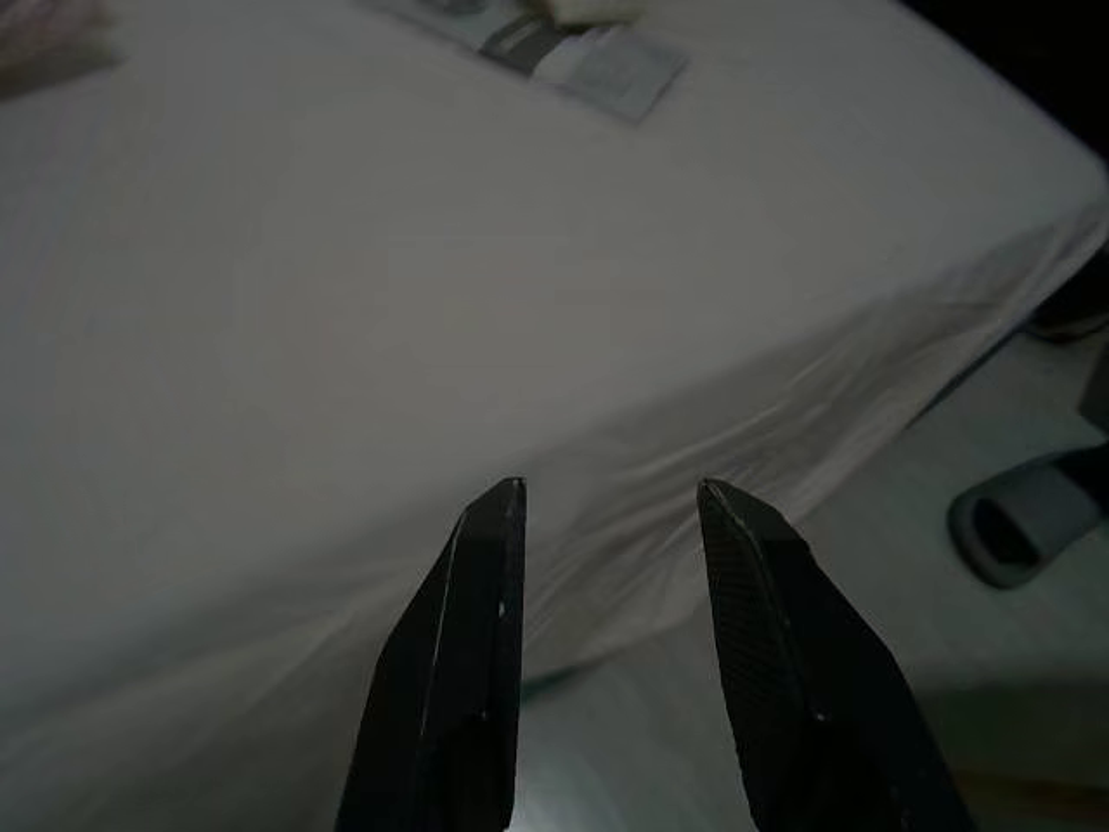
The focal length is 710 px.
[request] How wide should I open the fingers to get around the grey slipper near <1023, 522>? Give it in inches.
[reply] 6.5 inches.
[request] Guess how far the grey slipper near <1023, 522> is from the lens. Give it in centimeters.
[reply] 84.2 centimeters.
